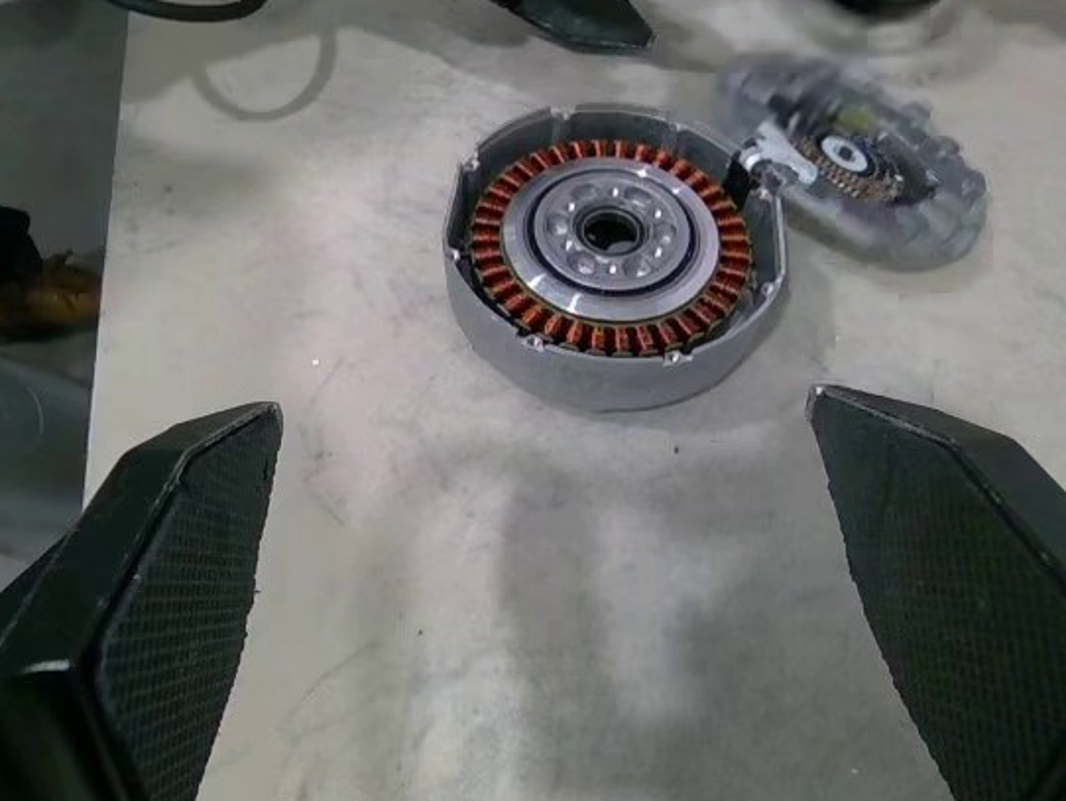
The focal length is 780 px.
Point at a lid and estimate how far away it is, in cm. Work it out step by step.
Pixel: (858, 168)
Edge pixels: (718, 93), (982, 225)
Size in pixels = √((982 − 718)² + (225 − 93)²) = 295 px
True size ≈ 8.9 cm
Depth = focal length × true size ÷ size in pixels = 780 × 8.9 ÷ 295 = 23.5 cm
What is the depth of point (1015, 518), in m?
0.065
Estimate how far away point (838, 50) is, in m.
0.277
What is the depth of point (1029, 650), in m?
0.062
